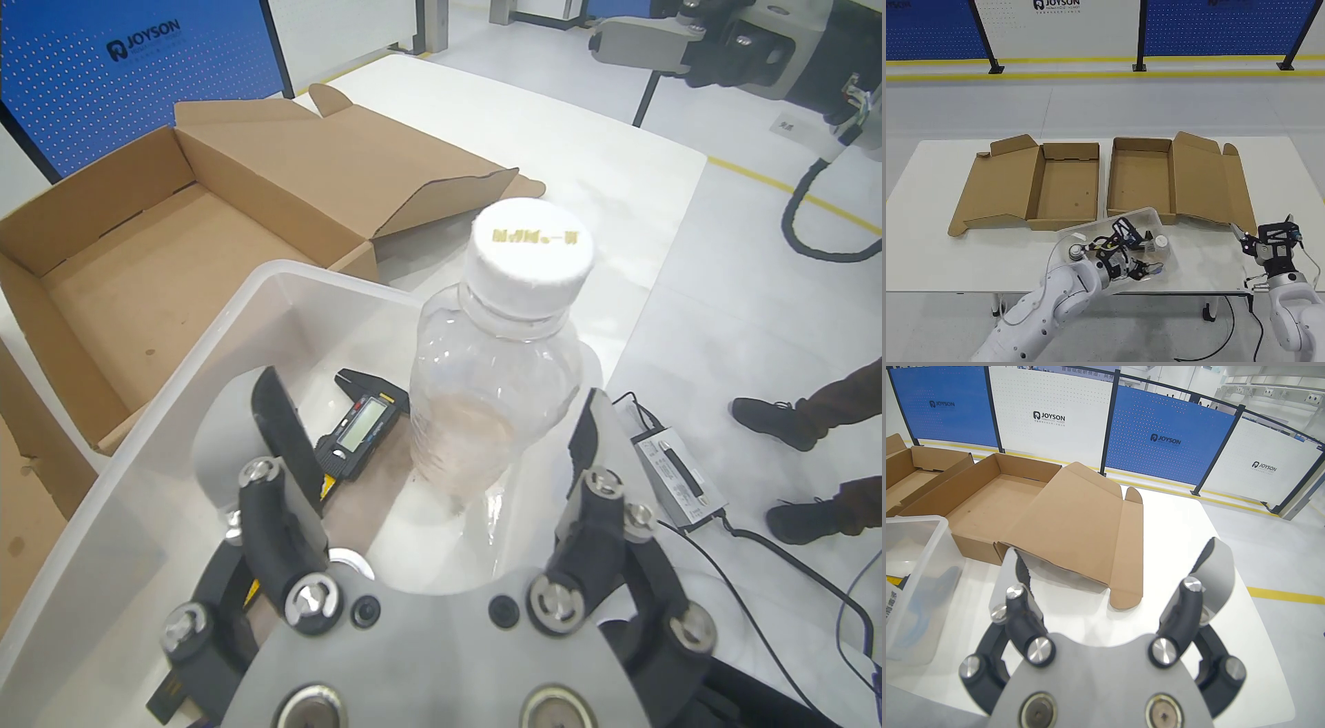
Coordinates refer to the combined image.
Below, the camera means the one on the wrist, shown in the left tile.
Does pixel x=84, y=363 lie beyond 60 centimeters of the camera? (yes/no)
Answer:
No
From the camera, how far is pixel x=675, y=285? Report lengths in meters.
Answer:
1.329 meters
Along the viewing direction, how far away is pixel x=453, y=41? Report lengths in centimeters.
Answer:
280.5 centimeters
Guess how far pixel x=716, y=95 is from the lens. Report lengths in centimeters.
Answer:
238.1 centimeters
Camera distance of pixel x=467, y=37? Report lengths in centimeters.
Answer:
285.7 centimeters
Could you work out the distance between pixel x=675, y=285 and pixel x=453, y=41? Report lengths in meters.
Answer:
3.160 meters
